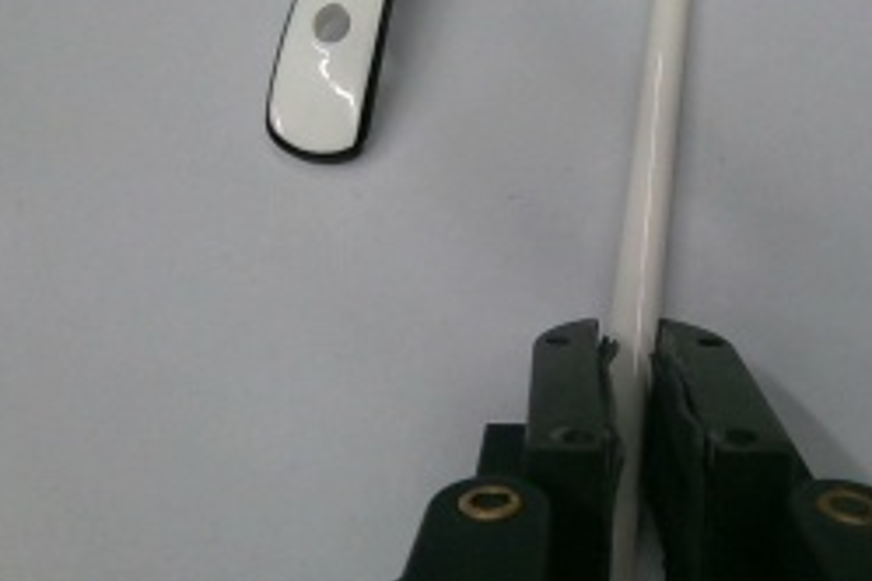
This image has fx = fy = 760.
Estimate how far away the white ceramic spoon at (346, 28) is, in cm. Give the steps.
Real size ≈ 1.6 cm
Opposite edges: (288, 15), (380, 37)
Size in the image = √((380 − 288)² + (37 − 15)²) = 95 px
Distance from the camera = focal length × real size ÷ size in the image = 760 × 1.6 ÷ 95 = 12.8 cm
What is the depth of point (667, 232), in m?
0.112
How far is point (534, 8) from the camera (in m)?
0.127
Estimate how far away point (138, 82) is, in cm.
12.8
